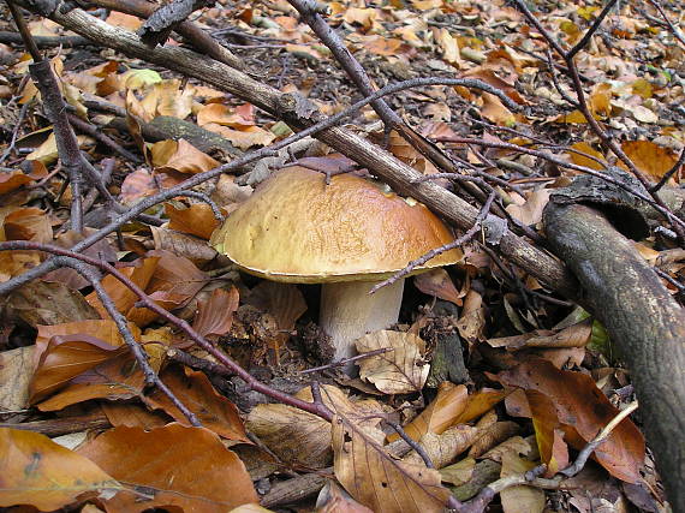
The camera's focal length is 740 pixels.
Using depth, how far is the mushroom cap at x=328, y=231 from the mushroom stem at x=357, y=312?
Answer:
roughly 0.072 m
Tell which is farther away: point x=87, y=109 or the mushroom cap at x=328, y=231.
Answer:
point x=87, y=109
What's the camera depth reading for the mushroom stem at x=357, y=312?
Answer:
roughly 0.415 m
